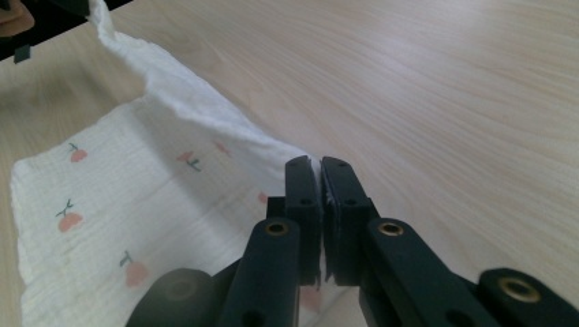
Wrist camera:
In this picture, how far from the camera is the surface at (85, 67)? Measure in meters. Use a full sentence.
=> From the lens, the surface at (85, 67) is about 0.367 m away.
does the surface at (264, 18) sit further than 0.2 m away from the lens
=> yes
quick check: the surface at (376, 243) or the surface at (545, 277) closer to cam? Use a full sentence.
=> Of the surface at (376, 243) and the surface at (545, 277), the one in front from the camera's view is the surface at (376, 243).
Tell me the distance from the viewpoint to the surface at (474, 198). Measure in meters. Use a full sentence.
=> The distance from the camera to the surface at (474, 198) comes out to 0.179 m.
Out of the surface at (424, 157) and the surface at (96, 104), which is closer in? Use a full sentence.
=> Checking the surface at (424, 157) against the surface at (96, 104), the one with less depth is the surface at (424, 157).
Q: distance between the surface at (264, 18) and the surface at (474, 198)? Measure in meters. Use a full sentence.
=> The segment joining the surface at (264, 18) and the surface at (474, 198) has a length of 0.308 m.
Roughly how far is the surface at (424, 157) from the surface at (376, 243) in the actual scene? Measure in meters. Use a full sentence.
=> The direct distance between the surface at (424, 157) and the surface at (376, 243) works out to 0.157 m.
